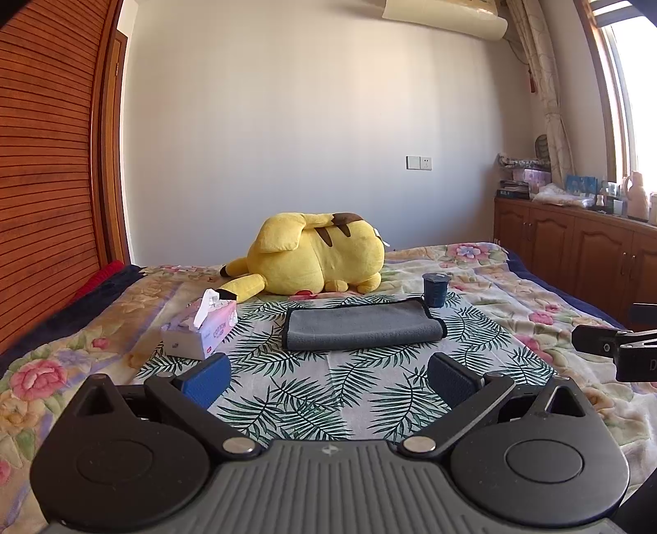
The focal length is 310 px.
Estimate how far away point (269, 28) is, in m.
1.320
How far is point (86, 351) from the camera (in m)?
0.430
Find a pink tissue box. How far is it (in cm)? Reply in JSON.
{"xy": [183, 341], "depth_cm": 44.8}
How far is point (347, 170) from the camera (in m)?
1.662
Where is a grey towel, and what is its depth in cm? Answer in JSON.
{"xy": [395, 323], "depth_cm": 55.1}
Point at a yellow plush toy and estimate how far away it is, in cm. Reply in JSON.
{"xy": [297, 253], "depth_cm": 76.6}
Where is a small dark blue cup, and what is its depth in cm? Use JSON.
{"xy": [436, 282], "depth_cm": 62.7}
